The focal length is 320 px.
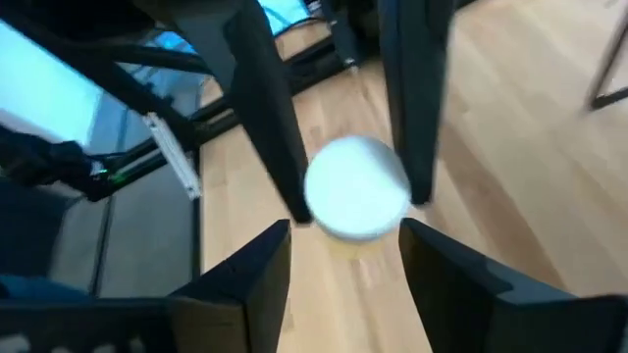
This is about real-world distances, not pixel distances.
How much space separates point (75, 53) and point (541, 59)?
0.58m

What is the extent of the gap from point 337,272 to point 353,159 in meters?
0.30

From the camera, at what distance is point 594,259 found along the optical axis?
0.898 feet

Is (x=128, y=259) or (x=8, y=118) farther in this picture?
(x=8, y=118)

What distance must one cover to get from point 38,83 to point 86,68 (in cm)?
287.9

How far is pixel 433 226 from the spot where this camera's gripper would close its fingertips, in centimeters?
26.4

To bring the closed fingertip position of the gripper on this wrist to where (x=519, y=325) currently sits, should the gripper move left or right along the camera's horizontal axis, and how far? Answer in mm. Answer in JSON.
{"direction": "right", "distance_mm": 23}

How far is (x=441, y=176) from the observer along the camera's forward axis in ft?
1.20

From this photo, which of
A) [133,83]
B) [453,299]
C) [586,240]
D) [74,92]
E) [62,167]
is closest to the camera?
[453,299]

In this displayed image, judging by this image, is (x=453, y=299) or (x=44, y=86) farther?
(x=44, y=86)

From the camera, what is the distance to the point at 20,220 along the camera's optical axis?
2.00 meters

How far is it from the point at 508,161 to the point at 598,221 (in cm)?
9.3

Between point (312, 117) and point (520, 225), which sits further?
point (312, 117)

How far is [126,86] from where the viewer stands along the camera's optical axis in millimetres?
457

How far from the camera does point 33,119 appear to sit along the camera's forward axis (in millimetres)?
2340

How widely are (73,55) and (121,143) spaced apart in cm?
235.1

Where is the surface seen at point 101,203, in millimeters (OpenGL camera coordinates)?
(-1488, -182, -2137)

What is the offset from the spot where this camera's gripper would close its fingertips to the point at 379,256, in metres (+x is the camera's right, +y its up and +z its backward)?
(0.056, -0.071, -0.246)

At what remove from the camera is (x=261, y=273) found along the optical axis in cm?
6.7

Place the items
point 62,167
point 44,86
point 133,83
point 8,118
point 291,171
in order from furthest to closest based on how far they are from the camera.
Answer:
point 44,86 > point 8,118 > point 62,167 > point 133,83 > point 291,171

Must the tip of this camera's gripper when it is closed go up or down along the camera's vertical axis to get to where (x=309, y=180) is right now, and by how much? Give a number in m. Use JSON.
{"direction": "up", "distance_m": 0.017}

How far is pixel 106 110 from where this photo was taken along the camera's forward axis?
2.80m

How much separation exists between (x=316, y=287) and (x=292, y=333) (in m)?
0.06

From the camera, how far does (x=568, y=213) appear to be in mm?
297

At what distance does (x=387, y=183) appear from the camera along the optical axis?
0.278 ft

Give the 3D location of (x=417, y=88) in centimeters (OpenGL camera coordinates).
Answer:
(2.4, 2.2, -7.9)

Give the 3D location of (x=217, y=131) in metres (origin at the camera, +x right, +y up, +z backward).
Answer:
(-0.184, 0.080, -0.566)
